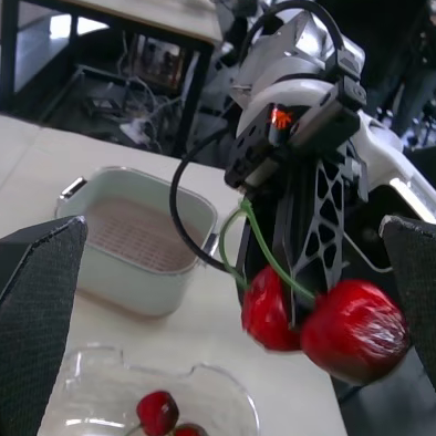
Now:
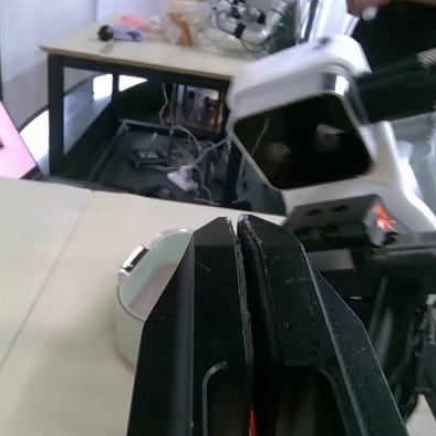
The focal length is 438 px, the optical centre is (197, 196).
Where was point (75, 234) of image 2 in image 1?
[20, 164]
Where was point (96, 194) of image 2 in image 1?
[45, 130]
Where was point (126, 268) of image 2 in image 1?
[65, 195]
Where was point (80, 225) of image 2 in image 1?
[25, 157]
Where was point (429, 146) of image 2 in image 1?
hidden
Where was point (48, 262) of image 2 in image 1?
out of view
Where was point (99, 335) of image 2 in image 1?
hidden
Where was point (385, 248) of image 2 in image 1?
moved
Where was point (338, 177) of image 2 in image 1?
moved
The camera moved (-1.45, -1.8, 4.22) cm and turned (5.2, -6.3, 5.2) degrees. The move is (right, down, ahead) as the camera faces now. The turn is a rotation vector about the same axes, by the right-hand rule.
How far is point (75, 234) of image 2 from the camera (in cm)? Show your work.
In image 1: (20, 164)
Lens distortion: small
Without the rotation = (20, 164) rotated by (-5.2, 6.3, -5.2) degrees = (74, 218)
Shift in y = 218 - 234 = -16 px
Pixels from centre = 218 - 196 = 22 px
Depth = (focal length * move down - pixels from centre * move ahead) / shift = (438 * (-1.8) - 22 * 4.22) / (-16) = (-788.4 - 92.84) / (-16) = -881.24 / (-16) = 55.1 cm
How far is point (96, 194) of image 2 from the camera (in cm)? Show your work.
In image 1: (45, 130)
Lens distortion: small
Without the rotation = (45, 130) rotated by (-5.2, 6.3, -5.2) degrees = (95, 183)
Shift in y = 183 - 194 = -11 px
Pixels from centre = 183 - 196 = -13 px
Depth = (focal length * move down - pixels from centre * move ahead) / shift = (438 * (-1.8) - (-13) * 4.22) / (-11) = (-788.4 - (-54.86)) / (-11) = -733.54 / (-11) = 66.7 cm
